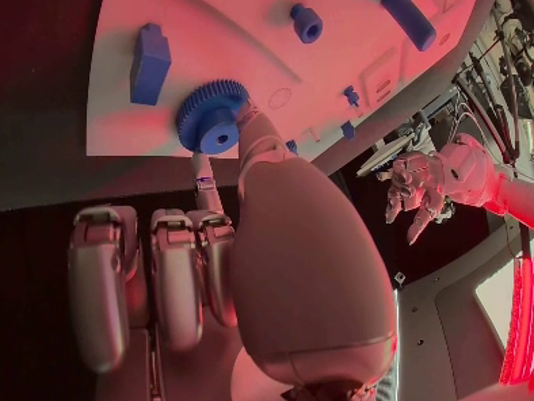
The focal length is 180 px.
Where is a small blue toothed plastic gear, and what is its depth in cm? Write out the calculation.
Position in the image: (210, 117)
Edge pixels: (179, 107), (236, 121)
Size in the image = sqrt((236 - 179)^2 + (121 - 107)^2) = 59 px
Real size: about 4.0 cm
Depth = focal length * real size / size in the image = 180 * 4.0 / 59 = 12.2 cm
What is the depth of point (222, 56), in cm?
9.7
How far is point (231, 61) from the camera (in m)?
0.104
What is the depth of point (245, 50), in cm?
10.0
